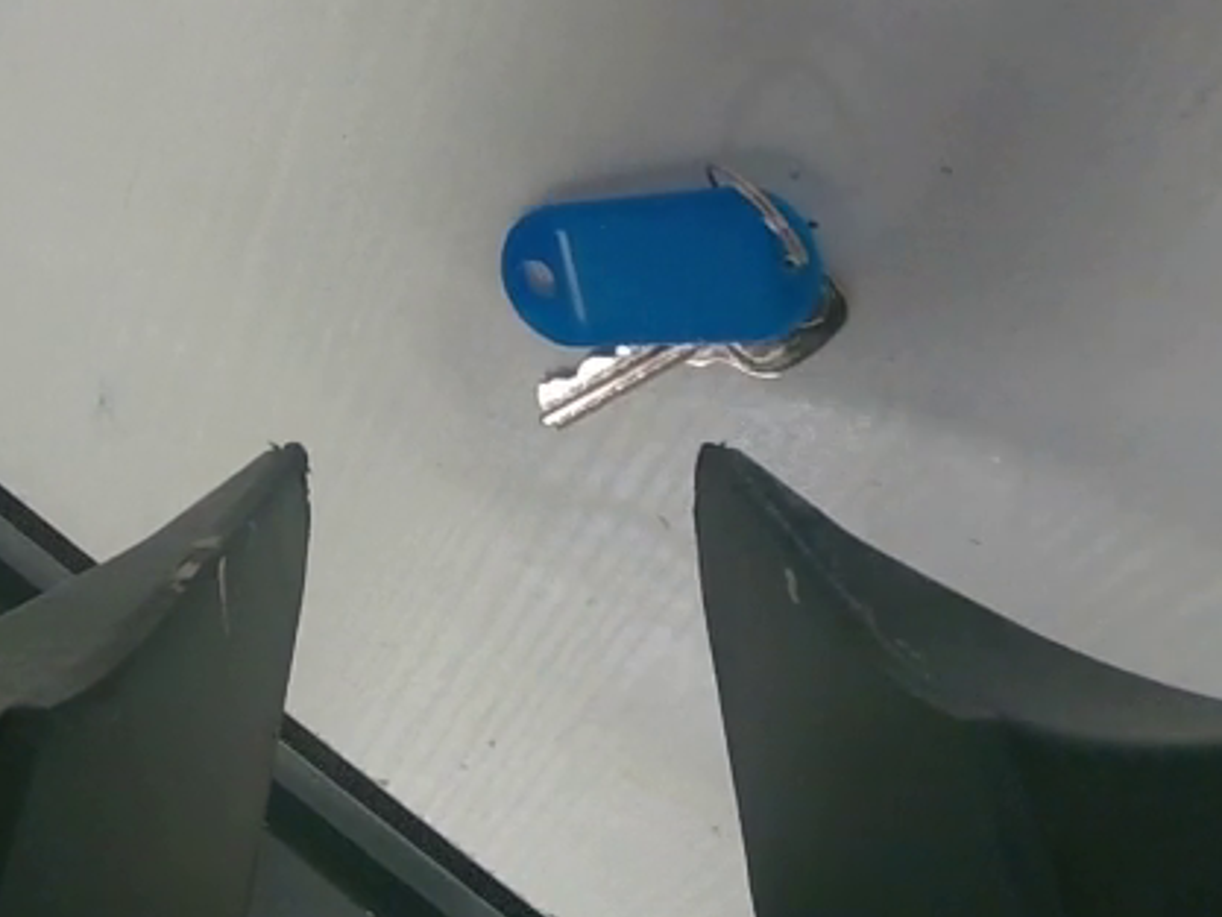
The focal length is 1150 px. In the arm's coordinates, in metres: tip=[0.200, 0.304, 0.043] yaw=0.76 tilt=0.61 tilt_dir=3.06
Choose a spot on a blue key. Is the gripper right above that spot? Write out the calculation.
Blue key: pixel (687, 265)
Going straight down, the gripper lands at: (588, 373)
Offset right in the picture ≈ 0.016 m
Offset up in the picture ≈ 0.023 m
Picture right, in the arm's axes = (cos(yaw), sin(yaw)) = (cos(0.76), sin(0.76)) = (0.725, 0.689)
Picture up, in the arm's axes = (-sin(yaw), cos(yaw)) = (-0.689, 0.725)
Move = offset right × picture right + offset up × picture up = 0.016 × (0.725, 0.689) + 0.023 × (-0.689, 0.725) = (-0.004, 0.028) m
Target = tip + move = (0.200, 0.304) + (-0.004, 0.028) = (0.196, 0.332) m
Length of the move = √((-0.004)² + 0.028²) = 0.028 m
Lined up (within 0.02 m)? 0.028 ≥ 0.02, so no
